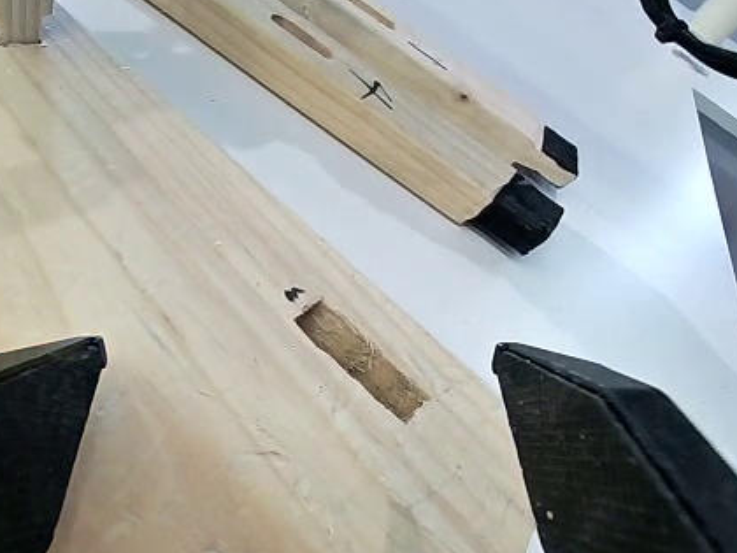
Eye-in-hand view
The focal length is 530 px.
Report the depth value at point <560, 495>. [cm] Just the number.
7.9
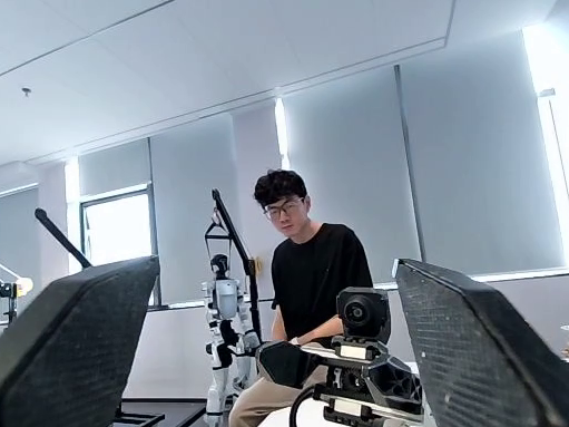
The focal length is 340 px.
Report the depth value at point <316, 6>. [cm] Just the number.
202.4
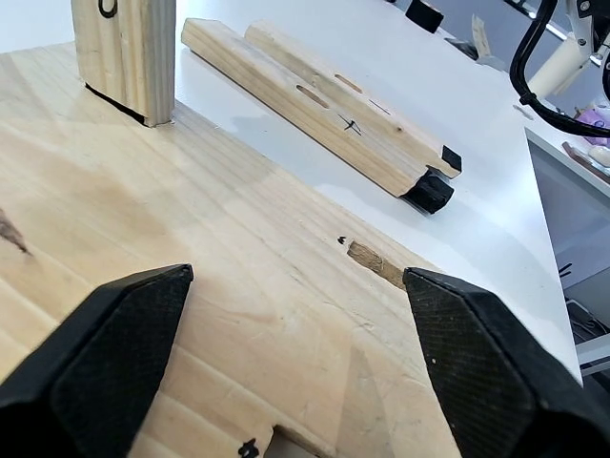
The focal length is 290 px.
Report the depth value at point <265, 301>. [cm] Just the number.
10.7
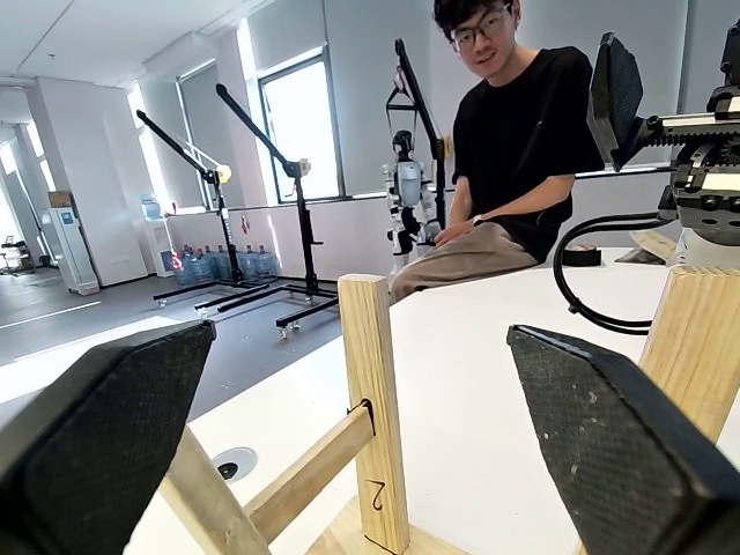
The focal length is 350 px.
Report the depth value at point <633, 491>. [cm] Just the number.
5.3
